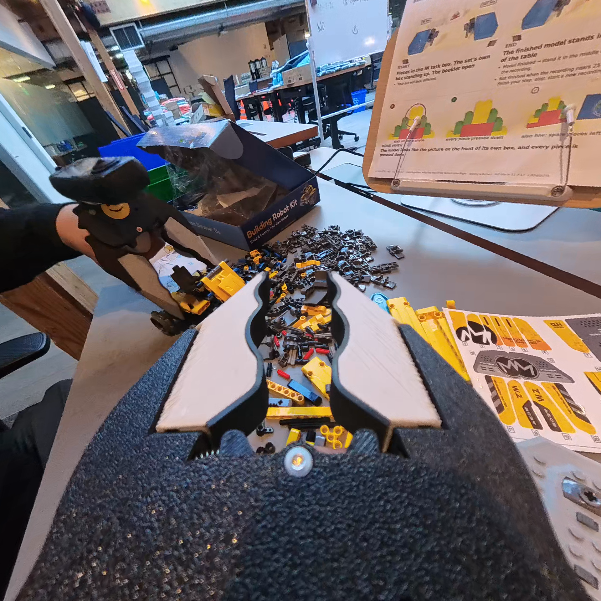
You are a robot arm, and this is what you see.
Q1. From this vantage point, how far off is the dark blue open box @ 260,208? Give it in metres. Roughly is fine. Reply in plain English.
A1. The distance between the lens and the dark blue open box @ 260,208 is 0.49 metres.

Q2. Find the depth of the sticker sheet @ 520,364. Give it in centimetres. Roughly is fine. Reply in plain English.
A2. The distance between the lens and the sticker sheet @ 520,364 is 22 centimetres.

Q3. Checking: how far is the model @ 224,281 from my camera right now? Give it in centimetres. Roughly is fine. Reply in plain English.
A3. The distance from the camera to the model @ 224,281 is 31 centimetres.

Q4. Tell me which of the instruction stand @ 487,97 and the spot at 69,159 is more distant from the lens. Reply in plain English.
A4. Seen from the camera, of the instruction stand @ 487,97 and the spot at 69,159 the further one is the spot at 69,159.

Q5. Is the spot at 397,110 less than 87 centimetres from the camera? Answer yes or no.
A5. Yes.

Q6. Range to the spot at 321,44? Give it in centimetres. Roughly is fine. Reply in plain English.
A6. The spot at 321,44 is at a depth of 248 centimetres.

